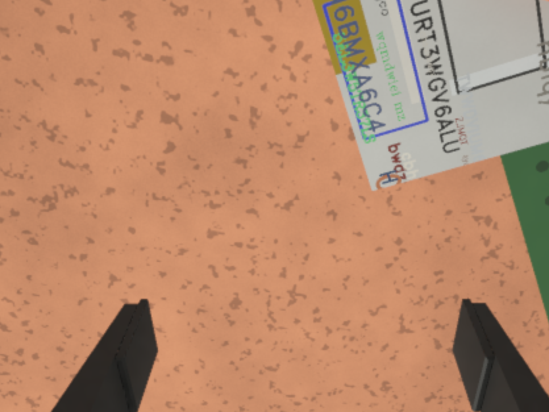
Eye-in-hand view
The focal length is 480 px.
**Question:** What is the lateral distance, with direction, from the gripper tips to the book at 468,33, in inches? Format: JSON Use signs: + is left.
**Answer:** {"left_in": -2.2}

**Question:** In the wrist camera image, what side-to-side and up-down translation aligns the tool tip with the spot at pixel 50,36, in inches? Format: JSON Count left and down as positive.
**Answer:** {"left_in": 4.0, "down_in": -1.7}

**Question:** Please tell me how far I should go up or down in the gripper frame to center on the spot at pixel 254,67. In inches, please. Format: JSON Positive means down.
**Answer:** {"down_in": -1.2}

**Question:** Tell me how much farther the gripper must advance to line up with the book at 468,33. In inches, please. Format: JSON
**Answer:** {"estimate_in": 3.3}

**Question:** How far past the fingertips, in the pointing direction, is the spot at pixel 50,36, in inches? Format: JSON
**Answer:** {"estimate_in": 4.4}

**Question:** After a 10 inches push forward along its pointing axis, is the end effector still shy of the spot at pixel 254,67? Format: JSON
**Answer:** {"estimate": false}

